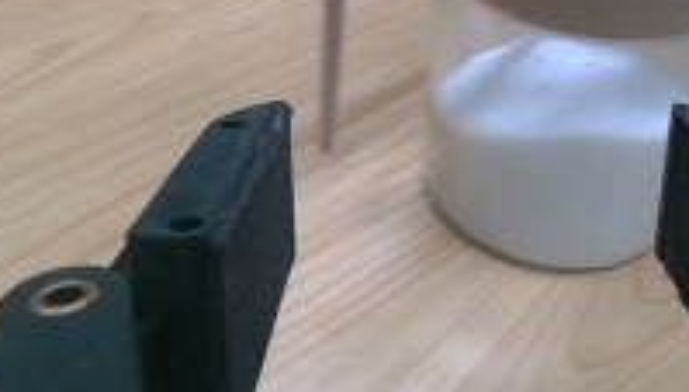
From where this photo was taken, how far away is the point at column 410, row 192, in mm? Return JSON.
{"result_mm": 233}

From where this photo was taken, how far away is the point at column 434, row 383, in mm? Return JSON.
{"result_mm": 183}

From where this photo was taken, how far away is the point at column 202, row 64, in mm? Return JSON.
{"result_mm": 286}

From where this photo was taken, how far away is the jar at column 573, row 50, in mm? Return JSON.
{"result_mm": 161}

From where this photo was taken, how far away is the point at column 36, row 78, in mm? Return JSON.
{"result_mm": 281}

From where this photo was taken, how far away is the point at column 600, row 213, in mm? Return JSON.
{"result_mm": 193}

